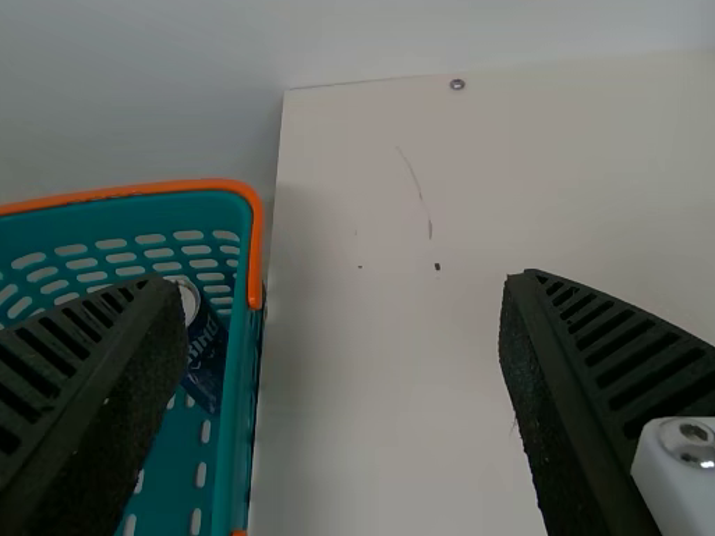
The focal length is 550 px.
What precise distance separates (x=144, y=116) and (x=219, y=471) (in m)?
0.411

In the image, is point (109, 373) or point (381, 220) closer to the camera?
point (109, 373)

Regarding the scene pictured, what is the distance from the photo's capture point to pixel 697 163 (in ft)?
1.400

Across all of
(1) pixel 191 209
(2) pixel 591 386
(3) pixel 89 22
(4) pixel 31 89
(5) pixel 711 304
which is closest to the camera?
(2) pixel 591 386

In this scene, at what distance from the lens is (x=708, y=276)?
37.3cm

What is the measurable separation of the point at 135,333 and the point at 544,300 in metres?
0.077

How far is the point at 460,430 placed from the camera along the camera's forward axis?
0.341 metres

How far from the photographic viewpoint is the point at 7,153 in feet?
1.949

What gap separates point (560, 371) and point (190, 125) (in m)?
0.553

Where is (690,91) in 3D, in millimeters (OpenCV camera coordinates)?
(303, -161, 471)

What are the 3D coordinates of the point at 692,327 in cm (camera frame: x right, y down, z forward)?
(22.4, 4.0, 35.6)

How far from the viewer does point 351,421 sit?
0.352m

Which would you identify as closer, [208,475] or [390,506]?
[390,506]

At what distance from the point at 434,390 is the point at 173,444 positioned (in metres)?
0.273

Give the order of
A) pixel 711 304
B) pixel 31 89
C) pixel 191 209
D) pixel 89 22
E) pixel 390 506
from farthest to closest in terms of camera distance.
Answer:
pixel 31 89
pixel 89 22
pixel 191 209
pixel 711 304
pixel 390 506

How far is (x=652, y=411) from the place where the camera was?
3.05 inches

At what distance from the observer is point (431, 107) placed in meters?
0.496

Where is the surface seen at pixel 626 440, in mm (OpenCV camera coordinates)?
(37, 24, 74)

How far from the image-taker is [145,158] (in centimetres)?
60.7

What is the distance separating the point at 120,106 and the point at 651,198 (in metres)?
0.502

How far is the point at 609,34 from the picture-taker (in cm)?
48.6

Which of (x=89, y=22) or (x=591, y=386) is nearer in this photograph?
(x=591, y=386)

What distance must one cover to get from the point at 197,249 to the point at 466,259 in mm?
228
